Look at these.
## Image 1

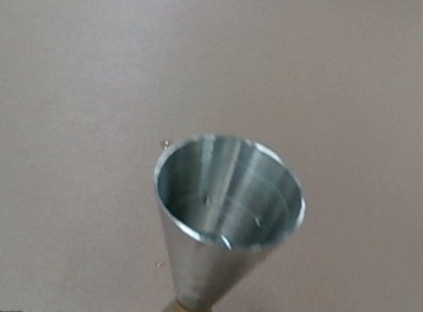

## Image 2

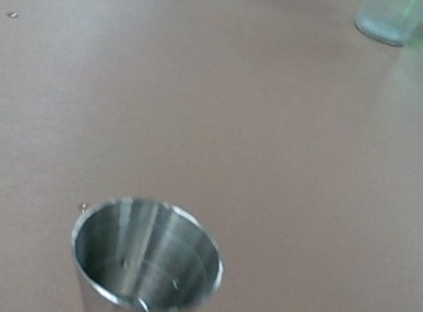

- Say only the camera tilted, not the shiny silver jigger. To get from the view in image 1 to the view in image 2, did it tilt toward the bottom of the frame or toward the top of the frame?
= toward the top of the frame
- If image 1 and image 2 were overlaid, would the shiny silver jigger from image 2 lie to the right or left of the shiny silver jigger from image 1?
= left
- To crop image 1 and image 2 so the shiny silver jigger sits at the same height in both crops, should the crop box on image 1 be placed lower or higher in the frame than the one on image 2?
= higher
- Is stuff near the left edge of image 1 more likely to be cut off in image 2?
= yes
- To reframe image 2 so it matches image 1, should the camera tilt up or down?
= down
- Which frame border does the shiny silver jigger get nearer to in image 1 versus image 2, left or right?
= right
